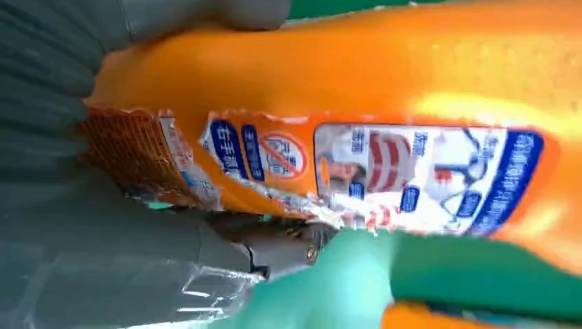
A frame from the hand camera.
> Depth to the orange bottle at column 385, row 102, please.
0.079 m.
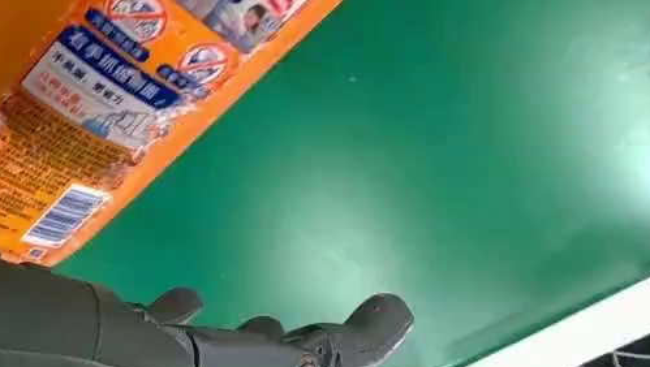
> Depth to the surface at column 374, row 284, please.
0.439 m.
